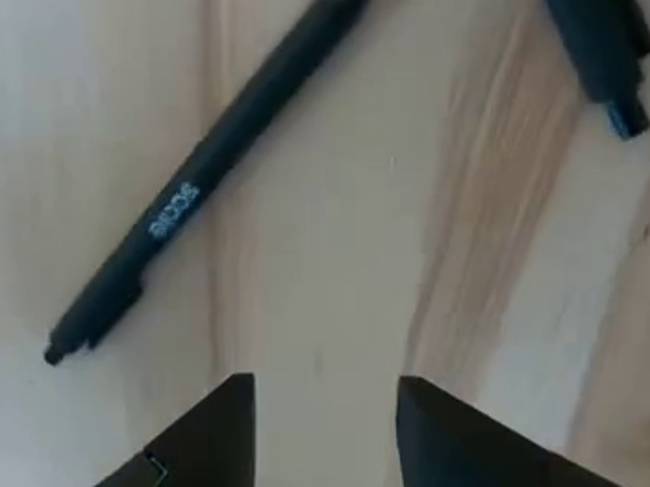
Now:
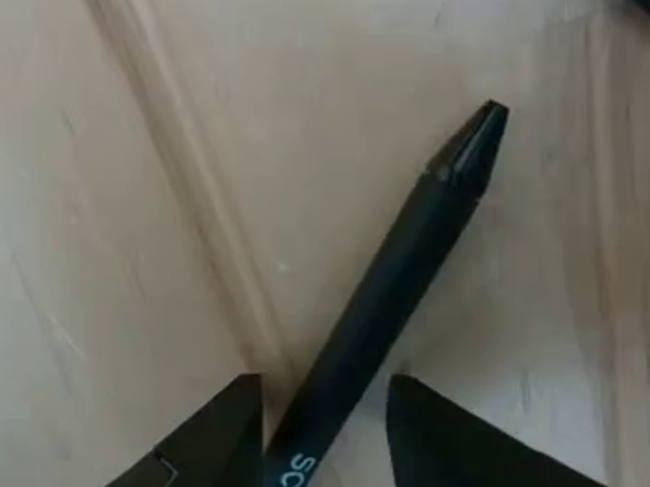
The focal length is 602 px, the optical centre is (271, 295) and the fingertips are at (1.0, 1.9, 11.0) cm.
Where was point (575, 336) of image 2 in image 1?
[423, 226]
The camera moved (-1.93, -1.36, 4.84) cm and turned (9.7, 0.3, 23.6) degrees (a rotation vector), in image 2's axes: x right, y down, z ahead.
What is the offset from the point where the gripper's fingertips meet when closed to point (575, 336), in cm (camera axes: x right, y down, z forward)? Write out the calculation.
Match in image 1: (423, 226)
Lens distortion: small
Without the rotation = (423, 226) rotated by (-9.7, -0.3, -23.6) degrees = (399, 272)
Disparity in x = 399 − 575 = -176 px
Pixels from centre = 399 − 271 = 128 px
Depth = (focal length × move right − pixels from centre × move ahead) ÷ disparity = (602 × (-1.93) − 128 × 4.84) ÷ (-176) = (-1161.86 − 619.52) ÷ (-176) = -1781.38 ÷ (-176) = 10.1 cm
Right of the camera = (x − centre x) × depth ÷ focal length = (575 − 271) × 10.1 ÷ 602 = 5.1 cm
Down from the camera = (y − centre y) × depth ÷ focal length = (336 − 295) × 10.1 ÷ 602 = 0.7 cm
Offset = (right, down, depth) − fingertips = (5.1, 0.7, 10.1) − (1.0, 1.9, 11.0) = (4.1, -1.2, -0.9) cm
Between the fingers? maybe
